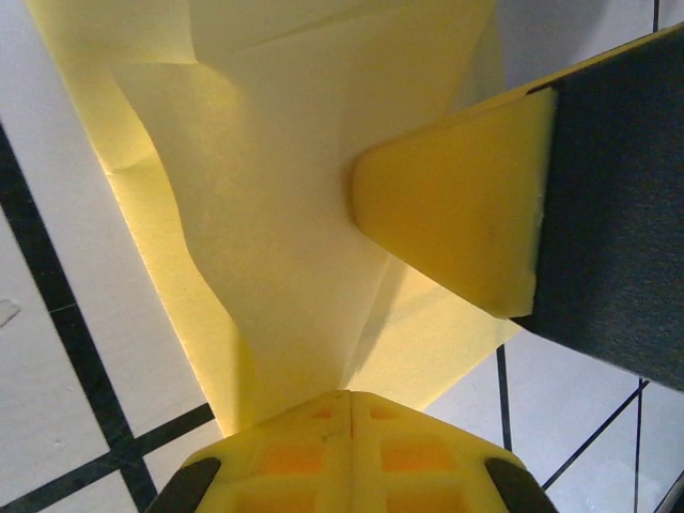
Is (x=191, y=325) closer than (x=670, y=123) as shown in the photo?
No

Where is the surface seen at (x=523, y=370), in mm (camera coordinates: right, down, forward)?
(61, 37, 140)

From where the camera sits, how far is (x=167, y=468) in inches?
3.04

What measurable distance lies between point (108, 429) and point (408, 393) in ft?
0.229

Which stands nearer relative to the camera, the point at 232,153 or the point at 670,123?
the point at 670,123

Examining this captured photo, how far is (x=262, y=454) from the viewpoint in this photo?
0.226ft

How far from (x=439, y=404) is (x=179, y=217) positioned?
87 mm

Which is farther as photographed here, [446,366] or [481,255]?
[446,366]

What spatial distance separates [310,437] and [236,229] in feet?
0.127

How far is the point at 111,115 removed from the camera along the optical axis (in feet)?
0.207

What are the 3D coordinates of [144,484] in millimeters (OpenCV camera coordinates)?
(-35, 41, 75)

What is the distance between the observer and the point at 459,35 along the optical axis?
99mm

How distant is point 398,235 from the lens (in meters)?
0.077

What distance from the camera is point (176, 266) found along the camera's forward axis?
0.237 ft

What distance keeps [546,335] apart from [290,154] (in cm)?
5.4

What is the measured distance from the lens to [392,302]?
102mm

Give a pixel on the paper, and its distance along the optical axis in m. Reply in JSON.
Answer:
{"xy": [277, 192], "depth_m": 0.080}

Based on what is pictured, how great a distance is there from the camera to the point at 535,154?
5.6 cm
